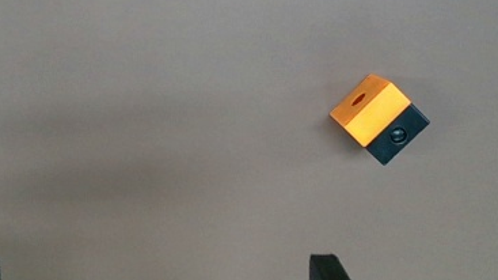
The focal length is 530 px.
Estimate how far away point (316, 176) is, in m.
0.667
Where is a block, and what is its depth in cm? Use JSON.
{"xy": [375, 113], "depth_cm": 57.6}
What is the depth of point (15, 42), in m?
0.655
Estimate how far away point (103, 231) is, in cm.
68.6
